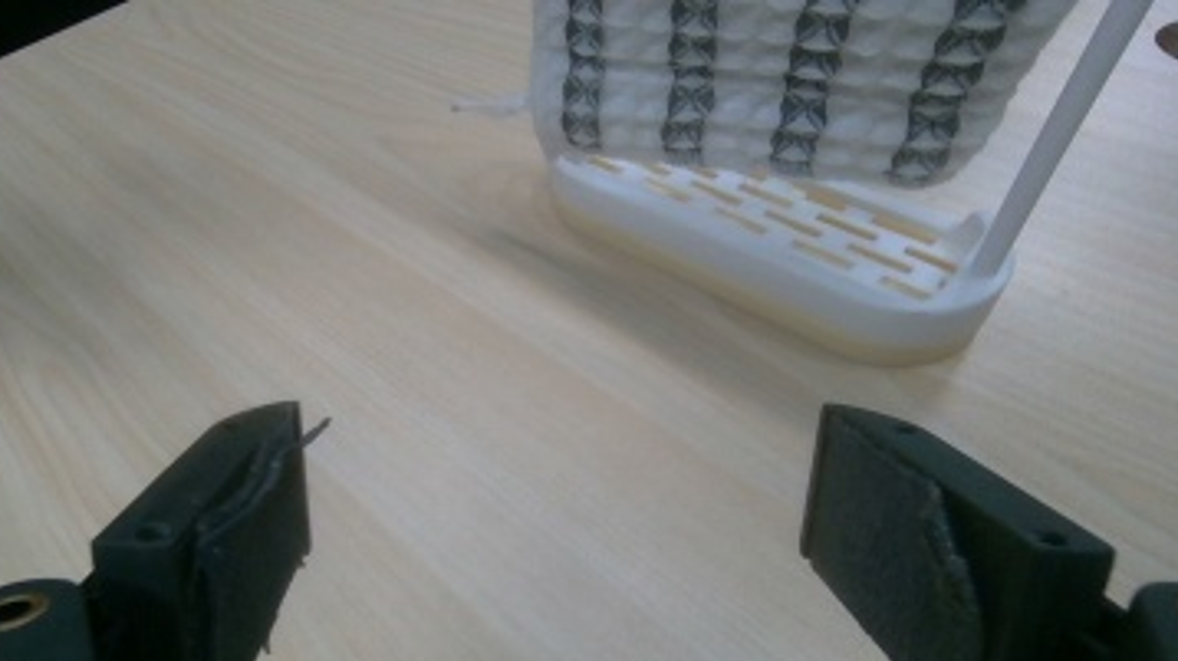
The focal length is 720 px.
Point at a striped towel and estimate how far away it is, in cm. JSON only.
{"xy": [807, 90], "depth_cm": 20.2}
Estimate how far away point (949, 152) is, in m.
0.203
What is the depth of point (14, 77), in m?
0.434
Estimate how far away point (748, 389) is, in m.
0.227
